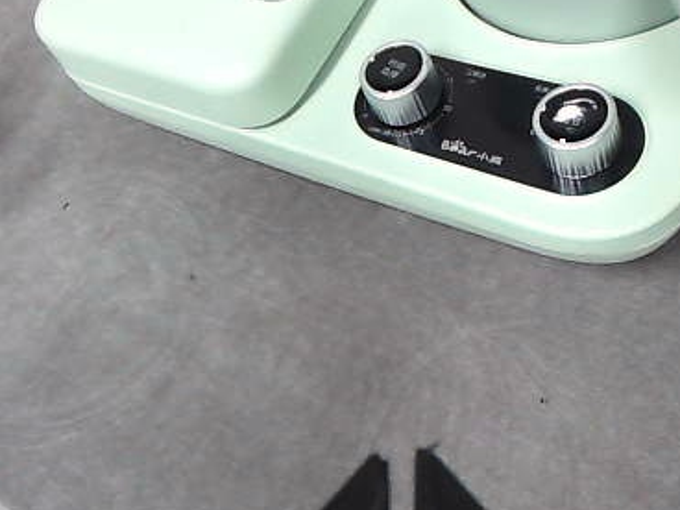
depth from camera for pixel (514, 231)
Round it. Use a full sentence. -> Along the camera's viewing axis, pixel (514, 231) is 34 cm out.
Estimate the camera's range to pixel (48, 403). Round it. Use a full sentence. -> The z-distance from the camera to pixel (48, 403) is 44 cm.
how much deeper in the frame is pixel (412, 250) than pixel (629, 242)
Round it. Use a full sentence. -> Compared with pixel (629, 242), pixel (412, 250) is farther from the lens by 9 cm.
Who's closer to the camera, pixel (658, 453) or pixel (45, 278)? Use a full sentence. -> Out of pixel (658, 453) and pixel (45, 278), closest to the camera is pixel (658, 453).
